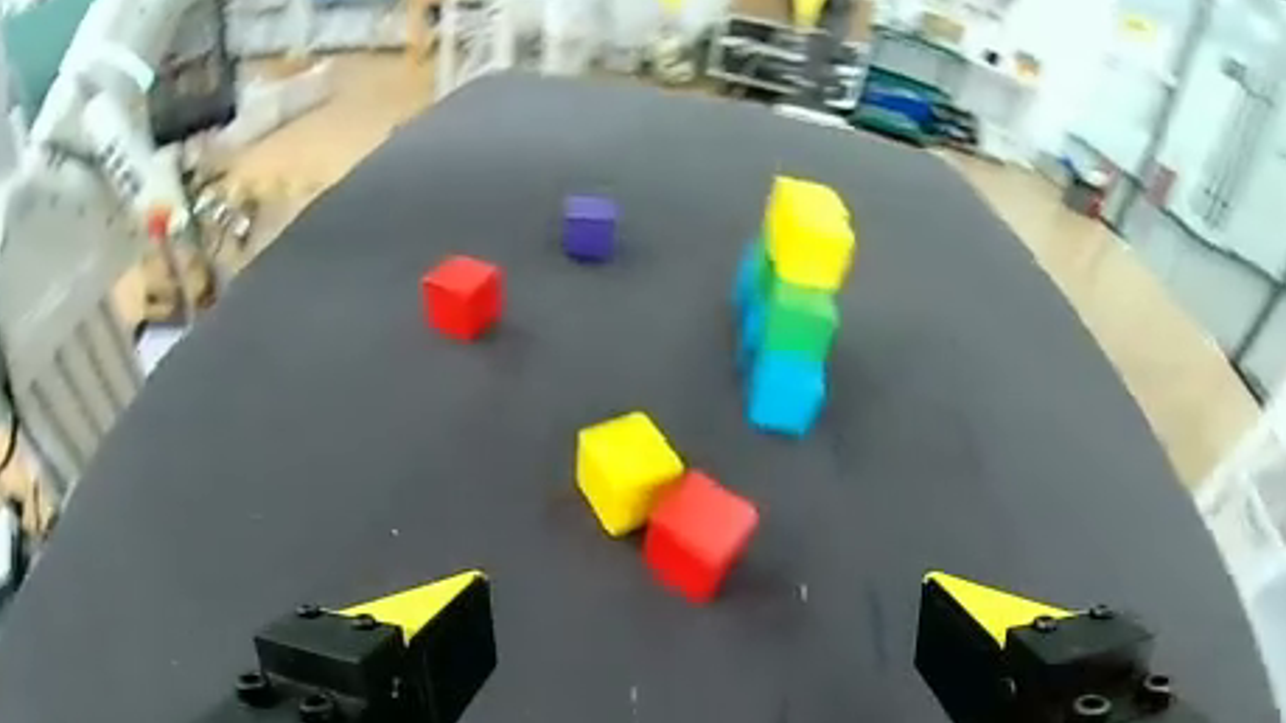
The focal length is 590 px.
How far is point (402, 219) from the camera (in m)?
0.367
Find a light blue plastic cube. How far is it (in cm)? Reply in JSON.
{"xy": [785, 393], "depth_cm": 28.4}
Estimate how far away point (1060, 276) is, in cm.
264.4
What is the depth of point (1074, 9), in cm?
353.9
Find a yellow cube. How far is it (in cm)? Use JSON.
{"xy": [631, 463], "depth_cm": 21.9}
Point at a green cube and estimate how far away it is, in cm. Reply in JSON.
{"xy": [799, 312], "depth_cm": 27.5}
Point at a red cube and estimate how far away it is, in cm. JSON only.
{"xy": [699, 528], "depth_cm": 20.6}
